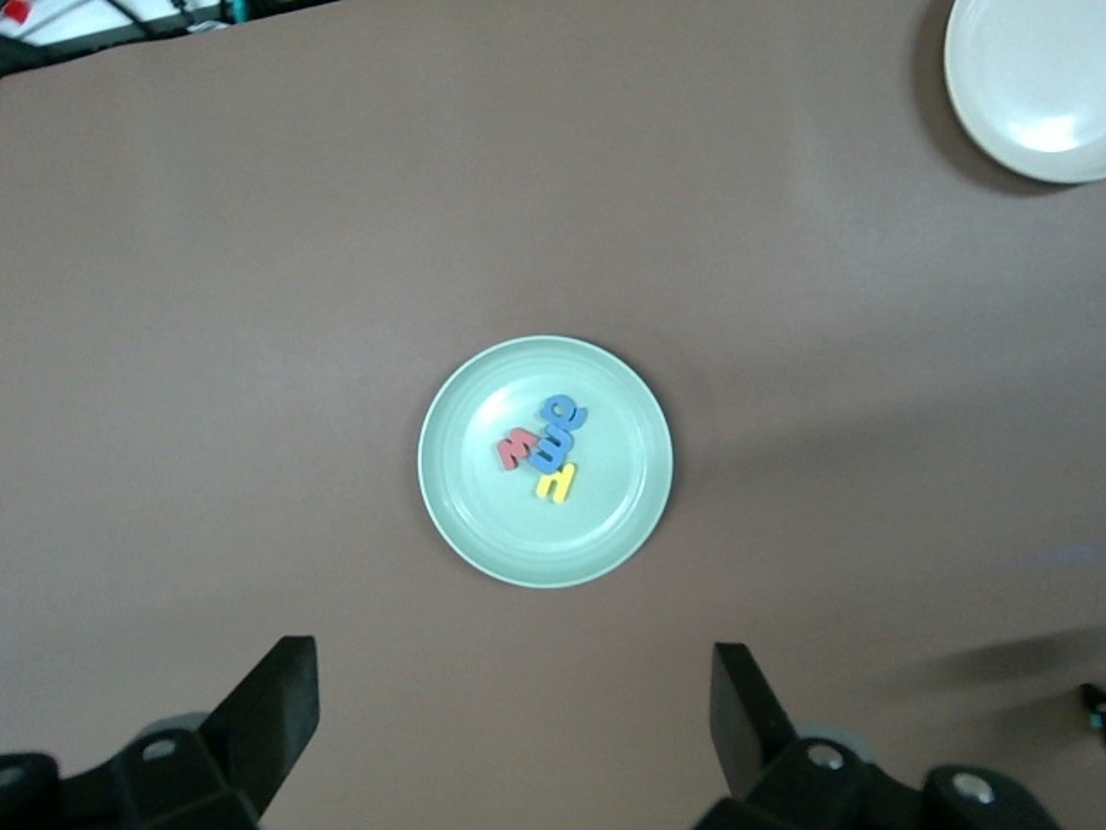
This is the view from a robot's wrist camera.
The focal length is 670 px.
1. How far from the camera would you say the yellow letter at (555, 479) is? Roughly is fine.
54 centimeters
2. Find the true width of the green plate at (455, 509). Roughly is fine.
20 centimeters
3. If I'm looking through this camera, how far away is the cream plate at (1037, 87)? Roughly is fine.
52 centimeters
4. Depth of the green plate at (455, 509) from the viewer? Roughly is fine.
54 centimeters
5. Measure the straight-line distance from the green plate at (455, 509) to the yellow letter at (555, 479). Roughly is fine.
8 centimeters
